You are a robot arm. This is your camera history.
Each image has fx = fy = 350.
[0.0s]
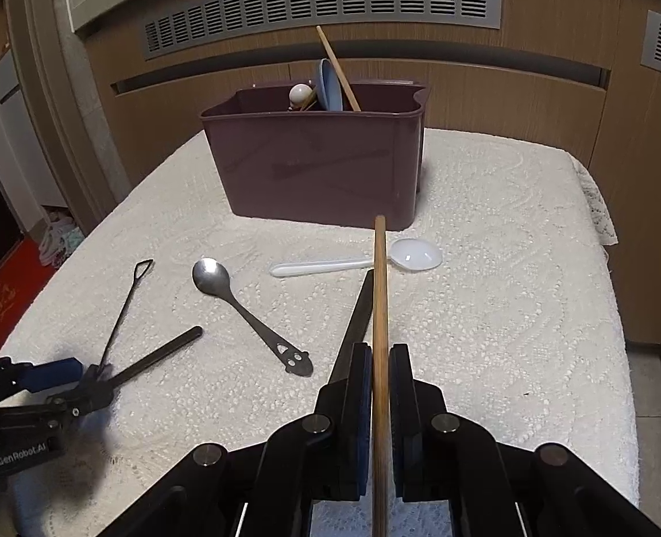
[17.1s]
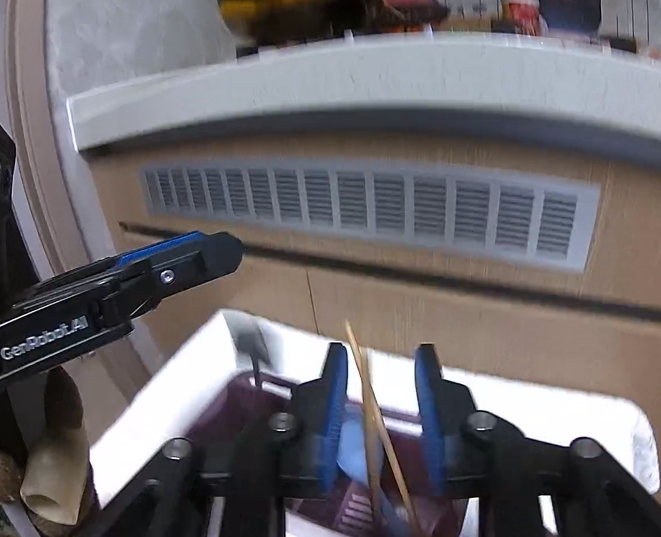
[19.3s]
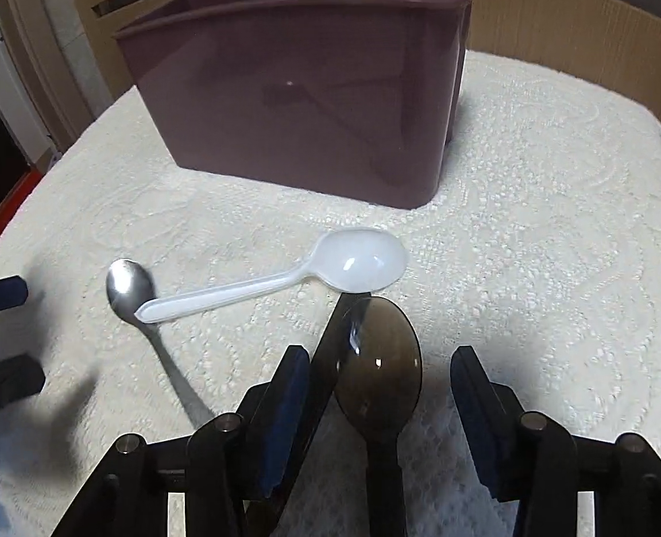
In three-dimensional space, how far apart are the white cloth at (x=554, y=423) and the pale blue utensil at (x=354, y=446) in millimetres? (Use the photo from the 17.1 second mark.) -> 223 millimeters or so.
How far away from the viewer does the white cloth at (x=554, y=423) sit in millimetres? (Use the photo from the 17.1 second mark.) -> It's roughly 277 millimeters from the lens.
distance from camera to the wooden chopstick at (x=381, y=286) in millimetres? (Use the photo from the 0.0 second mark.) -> Depth: 145 millimeters.
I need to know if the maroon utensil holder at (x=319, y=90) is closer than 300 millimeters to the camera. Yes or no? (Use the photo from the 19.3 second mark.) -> yes
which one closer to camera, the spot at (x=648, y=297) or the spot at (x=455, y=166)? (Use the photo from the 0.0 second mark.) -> Pretty sure it's the spot at (x=455, y=166).
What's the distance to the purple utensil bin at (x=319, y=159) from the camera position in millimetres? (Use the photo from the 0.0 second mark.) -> I'd say 261 millimeters.
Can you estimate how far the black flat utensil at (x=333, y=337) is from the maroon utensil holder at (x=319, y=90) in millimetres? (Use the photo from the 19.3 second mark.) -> Roughly 97 millimeters in a straight line.
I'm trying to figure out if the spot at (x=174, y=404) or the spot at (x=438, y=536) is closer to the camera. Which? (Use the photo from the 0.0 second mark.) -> The spot at (x=438, y=536), by the look of it.
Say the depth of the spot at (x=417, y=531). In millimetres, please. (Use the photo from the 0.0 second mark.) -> The camera is 133 millimeters from the spot at (x=417, y=531).
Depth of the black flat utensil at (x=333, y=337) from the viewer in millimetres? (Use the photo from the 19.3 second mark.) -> The camera is 131 millimeters from the black flat utensil at (x=333, y=337).
